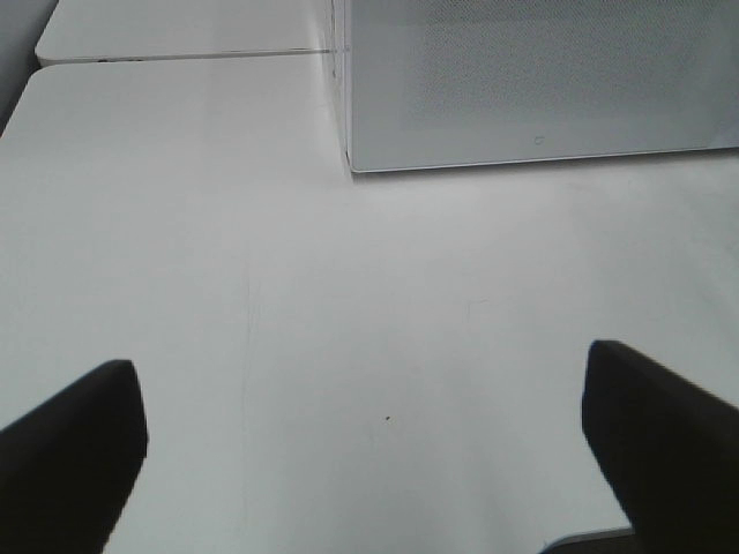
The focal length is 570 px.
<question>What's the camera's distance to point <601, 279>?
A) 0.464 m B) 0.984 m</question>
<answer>A) 0.464 m</answer>
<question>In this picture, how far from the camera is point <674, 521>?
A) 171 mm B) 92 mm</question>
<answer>B) 92 mm</answer>
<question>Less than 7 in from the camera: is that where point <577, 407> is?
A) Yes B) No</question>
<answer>B) No</answer>
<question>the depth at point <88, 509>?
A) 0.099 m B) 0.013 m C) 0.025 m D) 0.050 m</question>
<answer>A) 0.099 m</answer>
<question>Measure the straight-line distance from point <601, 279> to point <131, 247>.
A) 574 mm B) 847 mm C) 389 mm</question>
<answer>C) 389 mm</answer>
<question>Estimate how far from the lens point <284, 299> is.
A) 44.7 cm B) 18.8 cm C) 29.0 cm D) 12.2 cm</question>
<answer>A) 44.7 cm</answer>
